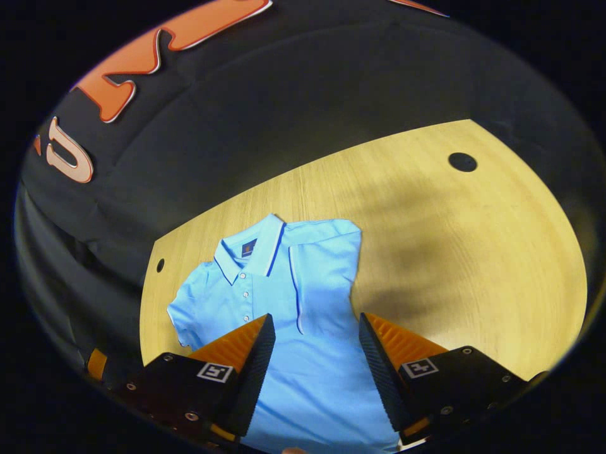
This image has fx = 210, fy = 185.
the spot at column 214, row 315 camera distance	0.32 metres
lens-to-shirt located at column 258, row 296 distance	0.30 metres
distance to the spot at column 448, row 176 minus distance to the spot at column 431, row 362	0.20 metres
the spot at column 476, row 296 distance from viewpoint	0.16 metres
front-most of the spot at column 237, row 235, the spot at column 417, row 357	the spot at column 417, row 357
the spot at column 310, row 142 range from camera	0.36 metres
